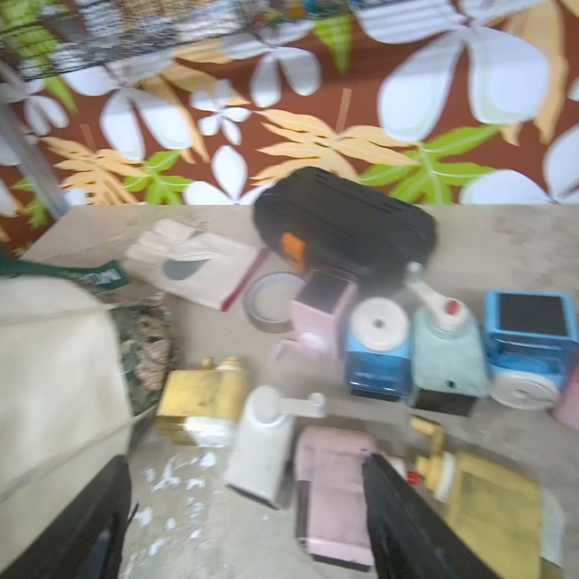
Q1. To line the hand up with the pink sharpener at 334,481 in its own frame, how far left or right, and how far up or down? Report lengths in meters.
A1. right 0.066, down 0.142

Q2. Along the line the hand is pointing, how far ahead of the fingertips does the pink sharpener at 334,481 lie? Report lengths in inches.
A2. 3.8

